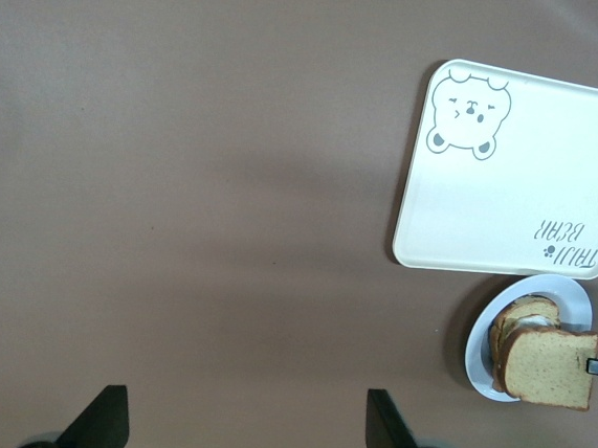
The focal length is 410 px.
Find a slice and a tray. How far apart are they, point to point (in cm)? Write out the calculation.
Slice: pixel (544, 358), depth: about 57.1 cm
Tray: pixel (504, 198), depth: about 56.6 cm
Difference across the image: about 23.5 cm
Depth difference = 57.1 - 56.6 = 0.5 cm
Distance = sqrt(difference across the image^2 + depth difference^2) = sqrt(23.5^2 + 0.5^2) = 23.5 cm
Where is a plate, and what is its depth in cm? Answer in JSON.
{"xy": [559, 288], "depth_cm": 60.0}
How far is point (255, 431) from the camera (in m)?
0.603
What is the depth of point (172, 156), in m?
0.463
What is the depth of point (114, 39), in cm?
41.7
